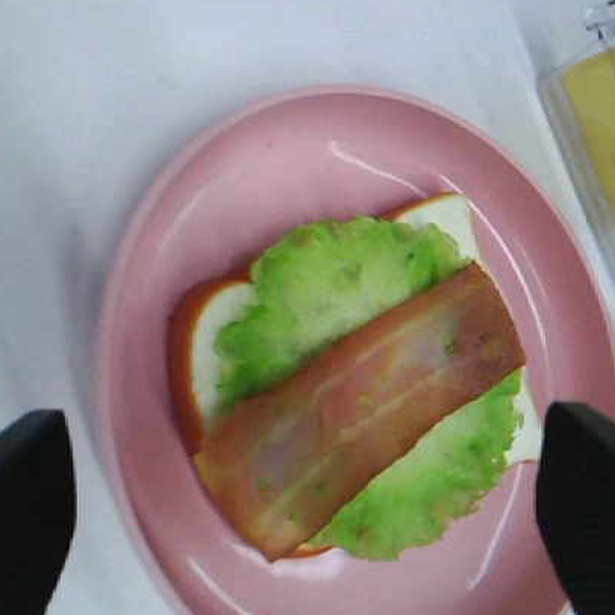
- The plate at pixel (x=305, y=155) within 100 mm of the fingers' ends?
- No
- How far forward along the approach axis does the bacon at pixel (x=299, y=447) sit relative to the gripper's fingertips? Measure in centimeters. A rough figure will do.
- 9 cm
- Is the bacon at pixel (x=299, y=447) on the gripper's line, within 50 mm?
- No
